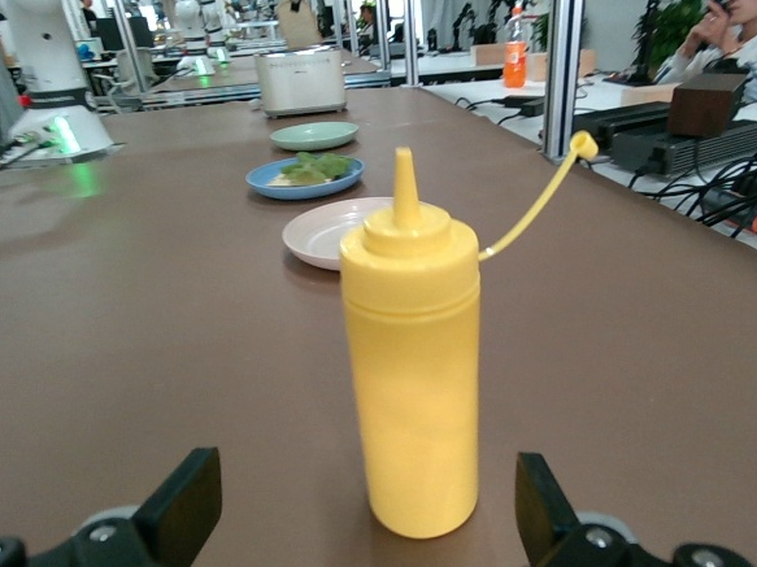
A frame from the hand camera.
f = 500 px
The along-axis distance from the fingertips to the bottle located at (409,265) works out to 4 centimetres.
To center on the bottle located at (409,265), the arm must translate right.
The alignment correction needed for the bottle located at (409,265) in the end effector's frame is 1 centimetre right and 6 centimetres up.
